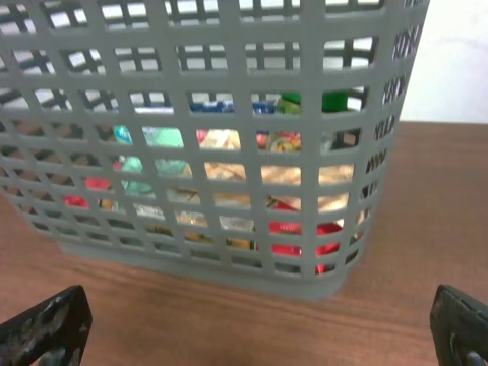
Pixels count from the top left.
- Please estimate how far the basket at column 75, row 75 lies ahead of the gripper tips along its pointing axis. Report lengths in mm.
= 118
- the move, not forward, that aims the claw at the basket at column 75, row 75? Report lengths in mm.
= left: 105, then up: 49
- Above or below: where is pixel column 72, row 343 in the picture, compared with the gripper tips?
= below
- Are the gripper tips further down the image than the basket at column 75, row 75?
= yes
